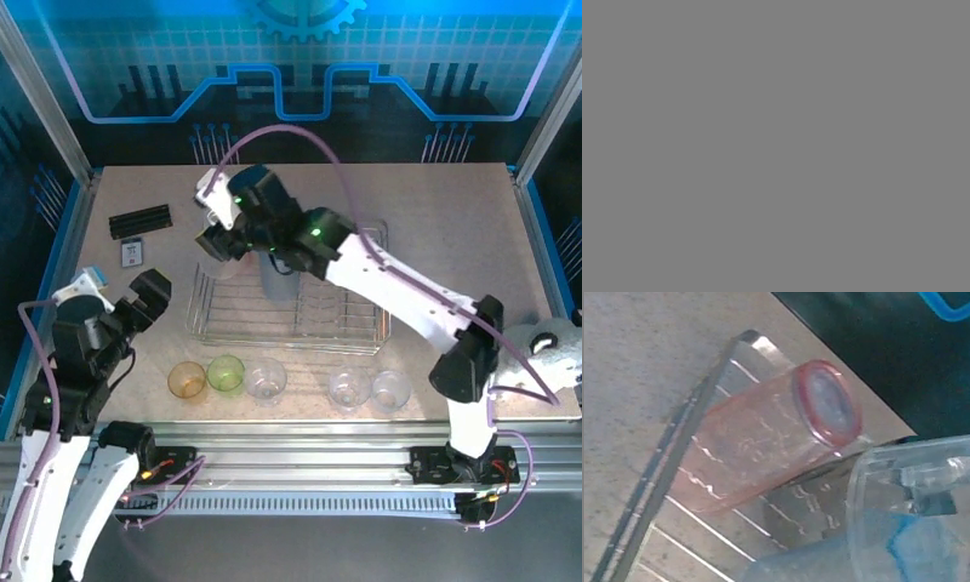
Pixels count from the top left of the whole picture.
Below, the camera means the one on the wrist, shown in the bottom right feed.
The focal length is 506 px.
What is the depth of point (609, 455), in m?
0.39
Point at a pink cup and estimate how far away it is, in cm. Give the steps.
Pixel: (771, 437)
Edge pixels: (738, 394), (782, 483)
Span in the image = sqrt((782 - 738)**2 + (483 - 394)**2) = 99 px
Real span ~ 7.0 cm
Distance from the camera = focal length * real span / span in the image = 506 * 7.0 / 99 = 35.8 cm
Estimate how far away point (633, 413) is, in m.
0.43
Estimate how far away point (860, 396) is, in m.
0.72
